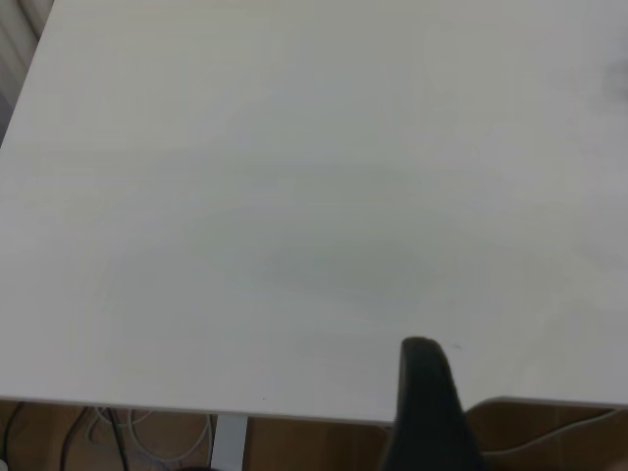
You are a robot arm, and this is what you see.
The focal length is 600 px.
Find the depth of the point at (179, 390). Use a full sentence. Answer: In this image, the depth of the point at (179, 390) is roughly 0.461 meters.
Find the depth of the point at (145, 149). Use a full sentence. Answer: In this image, the depth of the point at (145, 149) is roughly 0.558 meters.
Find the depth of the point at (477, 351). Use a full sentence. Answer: In this image, the depth of the point at (477, 351) is roughly 0.468 meters.
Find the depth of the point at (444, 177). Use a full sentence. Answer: In this image, the depth of the point at (444, 177) is roughly 0.539 meters.
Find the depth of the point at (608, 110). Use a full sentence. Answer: In this image, the depth of the point at (608, 110) is roughly 0.567 meters.
